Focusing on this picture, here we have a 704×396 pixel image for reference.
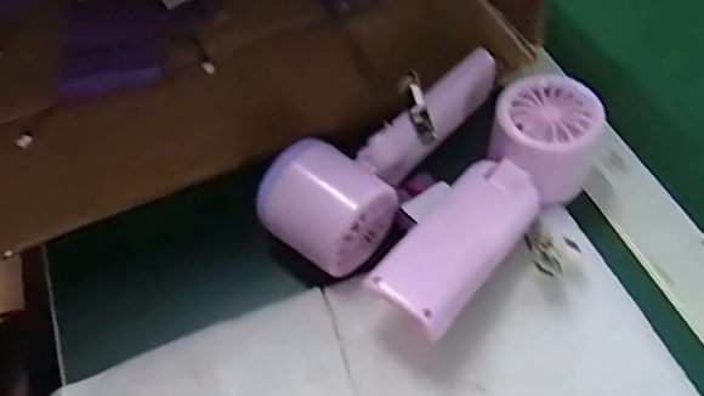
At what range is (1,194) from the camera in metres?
0.677

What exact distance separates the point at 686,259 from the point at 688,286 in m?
0.017

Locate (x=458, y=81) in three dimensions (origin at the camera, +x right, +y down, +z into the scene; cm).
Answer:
(6.1, -6.6, 38.9)

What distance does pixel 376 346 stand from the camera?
0.327m

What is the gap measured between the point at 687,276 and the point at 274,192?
0.220 m

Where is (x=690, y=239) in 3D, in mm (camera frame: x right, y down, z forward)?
(185, 23, 372)

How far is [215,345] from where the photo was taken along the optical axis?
1.086 feet

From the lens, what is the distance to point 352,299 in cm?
34.1

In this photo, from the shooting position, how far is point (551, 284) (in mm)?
339

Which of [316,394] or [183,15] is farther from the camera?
[183,15]

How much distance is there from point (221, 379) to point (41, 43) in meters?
0.331

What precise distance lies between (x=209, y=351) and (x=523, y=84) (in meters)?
0.214

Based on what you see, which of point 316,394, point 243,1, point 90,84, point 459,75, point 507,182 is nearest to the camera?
point 316,394

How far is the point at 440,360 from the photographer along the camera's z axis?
0.326 m

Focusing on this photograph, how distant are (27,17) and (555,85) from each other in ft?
1.248

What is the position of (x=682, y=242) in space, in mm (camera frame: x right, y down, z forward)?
(180, 24, 370)

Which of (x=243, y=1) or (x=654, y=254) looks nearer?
(x=654, y=254)

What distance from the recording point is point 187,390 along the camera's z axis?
320mm

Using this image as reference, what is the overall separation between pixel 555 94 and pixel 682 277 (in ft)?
0.383

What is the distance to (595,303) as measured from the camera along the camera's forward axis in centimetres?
33.5

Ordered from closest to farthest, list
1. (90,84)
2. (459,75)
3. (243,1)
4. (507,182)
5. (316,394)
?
(316,394), (507,182), (459,75), (90,84), (243,1)

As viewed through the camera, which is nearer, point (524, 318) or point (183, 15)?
point (524, 318)

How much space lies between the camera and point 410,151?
37.0cm
